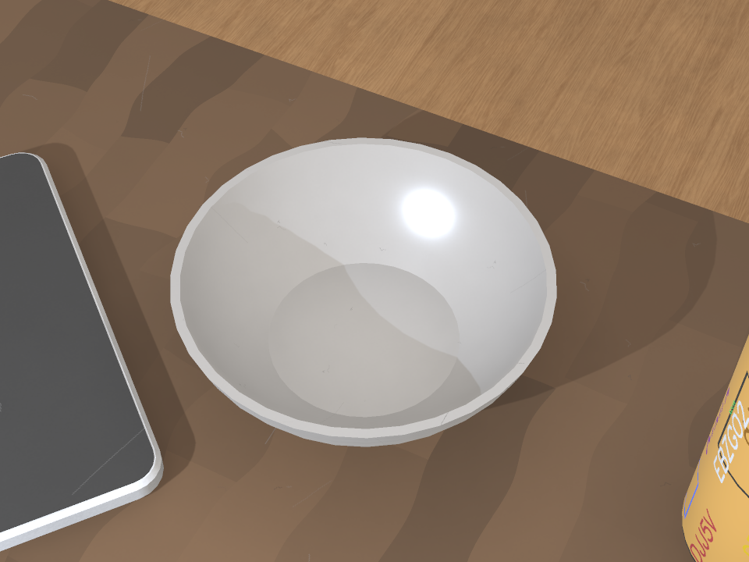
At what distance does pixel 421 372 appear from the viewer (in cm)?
40.1

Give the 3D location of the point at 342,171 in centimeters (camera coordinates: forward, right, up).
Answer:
(42.5, -1.1, 3.7)

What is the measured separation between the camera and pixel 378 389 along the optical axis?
0.40 meters

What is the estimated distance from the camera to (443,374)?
15.76 inches

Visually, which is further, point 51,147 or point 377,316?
point 51,147

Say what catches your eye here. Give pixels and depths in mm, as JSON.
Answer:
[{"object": "bowl", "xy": [363, 290], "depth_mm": 422}]

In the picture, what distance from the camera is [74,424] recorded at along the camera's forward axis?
0.38 m

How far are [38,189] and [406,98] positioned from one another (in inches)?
52.41

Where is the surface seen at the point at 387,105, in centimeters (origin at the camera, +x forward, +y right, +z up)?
(48.5, 0.5, 6.8)

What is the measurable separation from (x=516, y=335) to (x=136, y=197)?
0.15 metres

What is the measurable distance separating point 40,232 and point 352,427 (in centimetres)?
13.5

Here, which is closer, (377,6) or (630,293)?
(630,293)

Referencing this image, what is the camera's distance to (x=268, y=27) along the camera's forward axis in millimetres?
1844

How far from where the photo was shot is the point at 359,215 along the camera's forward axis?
430 millimetres

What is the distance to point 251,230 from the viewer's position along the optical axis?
0.42 metres

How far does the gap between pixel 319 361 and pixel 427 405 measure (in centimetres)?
3.9

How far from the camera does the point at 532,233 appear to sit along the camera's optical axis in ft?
1.30

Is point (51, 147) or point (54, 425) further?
point (51, 147)
